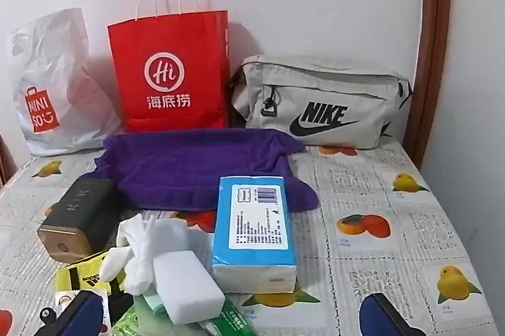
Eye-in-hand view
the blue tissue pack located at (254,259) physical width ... 8.7cm
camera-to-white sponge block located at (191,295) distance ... 27.5cm
